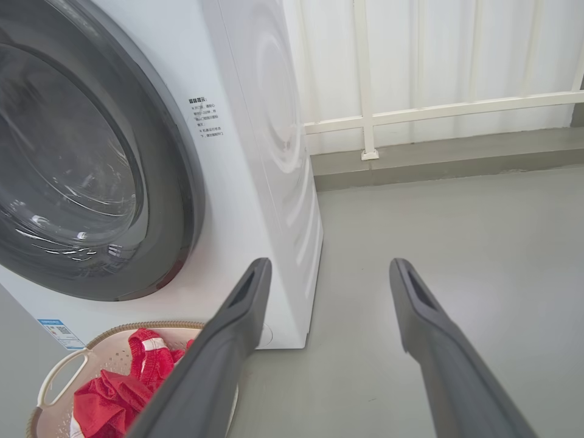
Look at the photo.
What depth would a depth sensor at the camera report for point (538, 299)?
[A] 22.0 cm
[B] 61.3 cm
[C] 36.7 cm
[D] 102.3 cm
[B] 61.3 cm
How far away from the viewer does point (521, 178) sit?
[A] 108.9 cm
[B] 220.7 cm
[A] 108.9 cm
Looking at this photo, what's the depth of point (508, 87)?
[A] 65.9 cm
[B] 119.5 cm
[B] 119.5 cm
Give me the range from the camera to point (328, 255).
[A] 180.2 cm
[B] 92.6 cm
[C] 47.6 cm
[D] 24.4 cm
[B] 92.6 cm
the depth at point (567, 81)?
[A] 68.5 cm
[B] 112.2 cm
[B] 112.2 cm
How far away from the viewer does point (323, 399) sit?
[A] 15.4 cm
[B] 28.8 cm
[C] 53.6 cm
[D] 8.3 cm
[C] 53.6 cm
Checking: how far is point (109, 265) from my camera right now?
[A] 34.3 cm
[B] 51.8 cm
[B] 51.8 cm
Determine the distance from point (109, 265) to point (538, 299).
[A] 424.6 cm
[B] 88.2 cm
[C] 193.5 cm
[B] 88.2 cm
